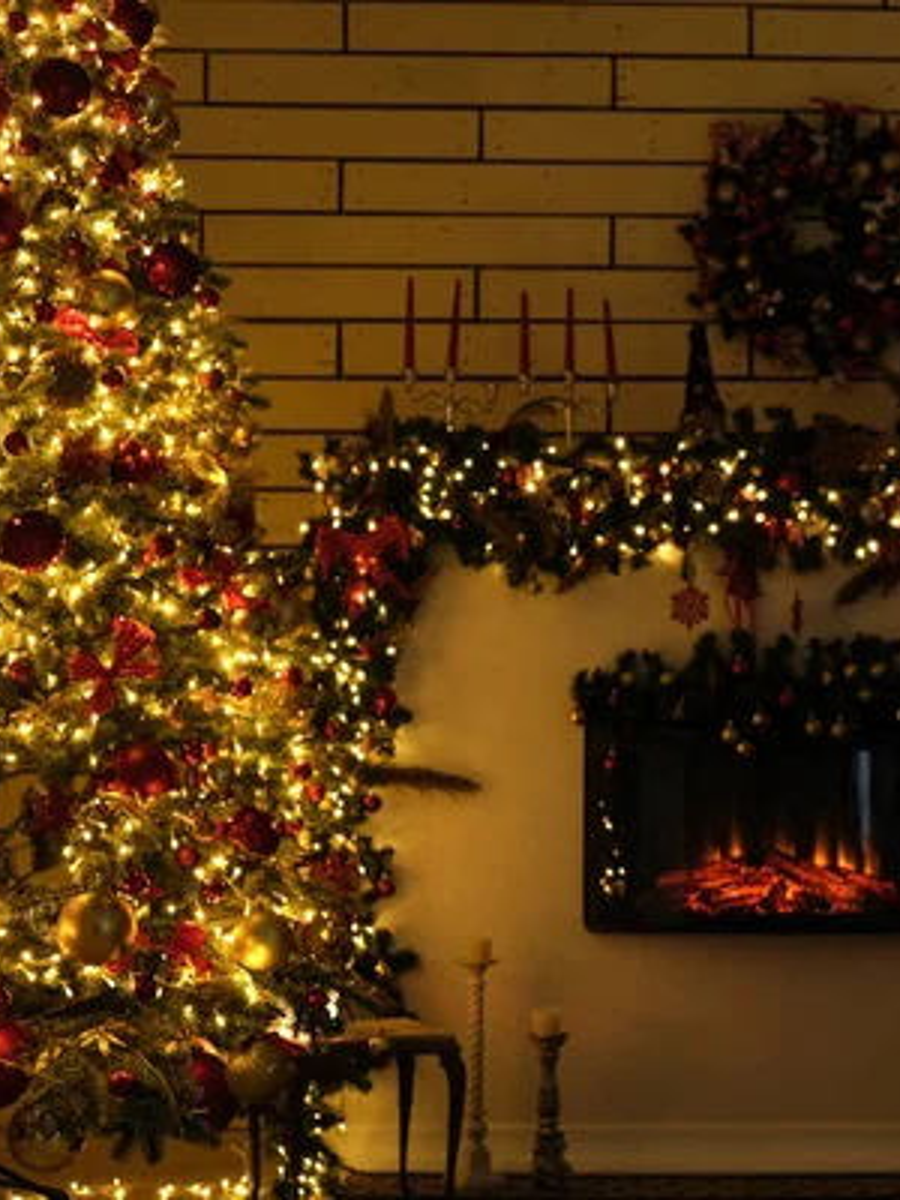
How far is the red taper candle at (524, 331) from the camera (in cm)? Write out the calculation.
Edges: (525, 290), (525, 382)
Real span ≈ 26.4 cm
Span in the image = 382 - 290 = 92 px
Focal length ≈ 2380 px
Depth = focal length · real span / span in the image = 2380 · 26.4 / 92 = 683.0 cm
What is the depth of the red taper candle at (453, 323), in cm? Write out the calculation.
Edges: (458, 278), (452, 376)
Real span ≈ 28.5 cm
Span in the image = √((458 - 452)² + (376 - 278)²) = 98 px
Depth = focal length · real span / span in the image = 2380 · 28.5 / 98 = 692.1 cm
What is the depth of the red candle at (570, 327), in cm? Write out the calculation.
Edges: (570, 287), (570, 380)
Real span ≈ 27.7 cm
Span in the image = 380 - 287 = 93 px
Depth = focal length · real span / span in the image = 2380 · 27.7 / 93 = 708.9 cm
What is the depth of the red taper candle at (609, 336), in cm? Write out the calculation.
Edges: (605, 297), (612, 385)
Real span ≈ 25.8 cm
Span in the image = √((612 - 605)² + (385 - 297)²) = 88 px
Depth = focal length · real span / span in the image = 2380 · 25.8 / 88 = 697.8 cm
